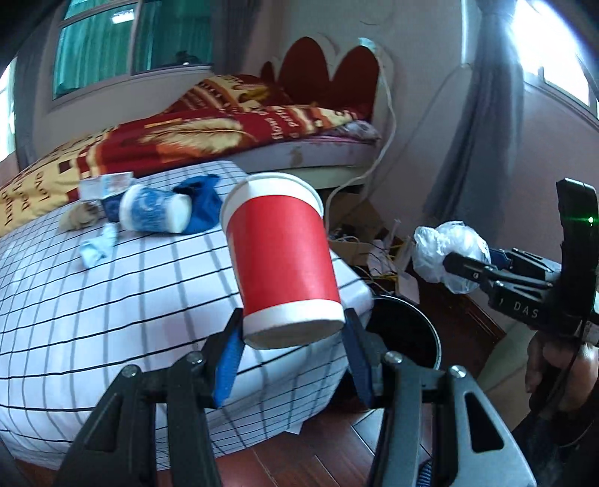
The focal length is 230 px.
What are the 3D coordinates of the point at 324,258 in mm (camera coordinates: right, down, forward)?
(15, 2, 108)

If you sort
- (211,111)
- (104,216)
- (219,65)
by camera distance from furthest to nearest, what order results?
(219,65)
(211,111)
(104,216)

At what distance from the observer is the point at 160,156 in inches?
19.11

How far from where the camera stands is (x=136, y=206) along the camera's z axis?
242 mm

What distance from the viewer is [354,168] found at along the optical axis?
0.92m

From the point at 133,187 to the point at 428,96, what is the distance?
39.87 inches

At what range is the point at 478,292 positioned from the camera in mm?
699

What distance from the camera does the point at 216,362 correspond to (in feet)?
0.24

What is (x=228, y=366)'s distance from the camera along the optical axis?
0.262ft

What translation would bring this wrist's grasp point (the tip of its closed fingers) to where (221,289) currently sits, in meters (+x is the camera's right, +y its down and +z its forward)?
(-0.071, -0.001, 0.086)

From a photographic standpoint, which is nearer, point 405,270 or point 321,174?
point 321,174

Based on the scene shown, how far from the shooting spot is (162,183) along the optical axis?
1.413 ft

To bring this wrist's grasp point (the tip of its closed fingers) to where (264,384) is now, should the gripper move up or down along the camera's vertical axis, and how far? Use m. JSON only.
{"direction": "down", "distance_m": 0.076}

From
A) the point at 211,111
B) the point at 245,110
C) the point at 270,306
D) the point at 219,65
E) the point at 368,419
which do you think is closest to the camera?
the point at 270,306

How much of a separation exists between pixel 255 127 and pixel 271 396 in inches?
26.69

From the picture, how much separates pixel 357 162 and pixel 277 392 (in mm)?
926

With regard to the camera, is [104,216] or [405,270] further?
[405,270]

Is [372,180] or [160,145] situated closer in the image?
[160,145]

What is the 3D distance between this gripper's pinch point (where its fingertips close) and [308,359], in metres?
0.09

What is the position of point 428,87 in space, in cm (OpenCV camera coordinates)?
(54.6, -67.1, 61.2)

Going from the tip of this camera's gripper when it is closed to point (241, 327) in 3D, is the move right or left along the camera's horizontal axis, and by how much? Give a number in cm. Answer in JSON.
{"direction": "left", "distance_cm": 2.4}

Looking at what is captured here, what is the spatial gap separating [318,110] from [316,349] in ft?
2.77

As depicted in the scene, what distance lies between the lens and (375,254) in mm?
952

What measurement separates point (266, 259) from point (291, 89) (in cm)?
160.1

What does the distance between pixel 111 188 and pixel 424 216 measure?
1034 mm

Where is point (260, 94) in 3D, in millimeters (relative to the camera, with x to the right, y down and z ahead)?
(-206, -1003, 1165)

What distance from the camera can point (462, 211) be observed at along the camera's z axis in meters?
0.56
